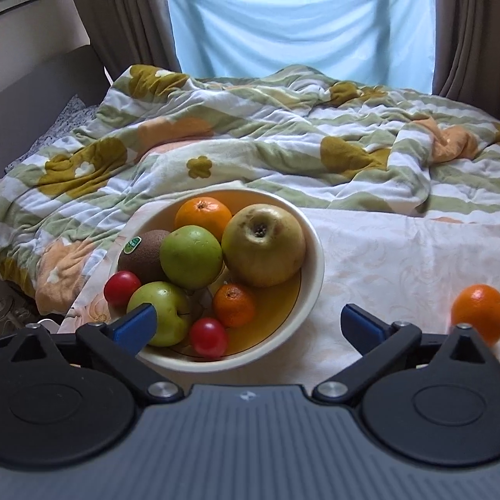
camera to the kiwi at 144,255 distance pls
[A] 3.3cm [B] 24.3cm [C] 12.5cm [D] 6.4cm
[B]
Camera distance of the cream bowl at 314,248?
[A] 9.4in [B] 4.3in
[A]
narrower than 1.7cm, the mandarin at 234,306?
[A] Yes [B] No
[B]
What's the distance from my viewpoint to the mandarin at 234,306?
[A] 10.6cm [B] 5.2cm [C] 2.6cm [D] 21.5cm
[D]
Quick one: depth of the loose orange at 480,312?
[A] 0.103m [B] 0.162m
[B]
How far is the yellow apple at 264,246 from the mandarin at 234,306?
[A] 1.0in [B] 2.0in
[B]
